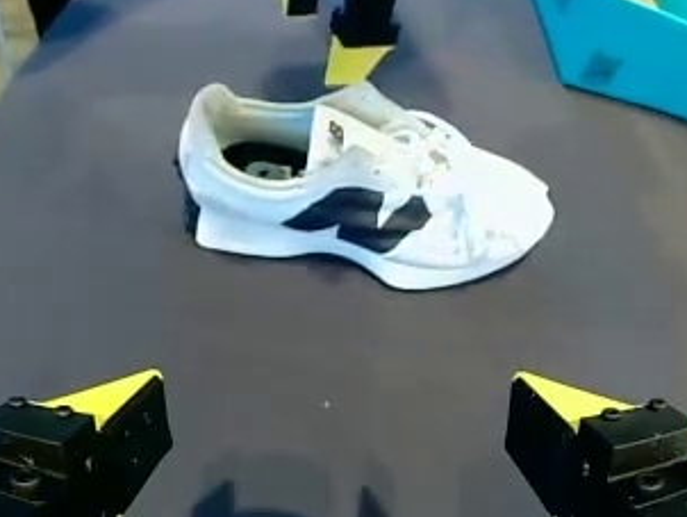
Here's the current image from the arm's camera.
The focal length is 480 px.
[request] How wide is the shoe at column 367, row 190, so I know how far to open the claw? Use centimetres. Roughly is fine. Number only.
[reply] 13
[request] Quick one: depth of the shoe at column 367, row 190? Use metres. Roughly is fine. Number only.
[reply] 0.31
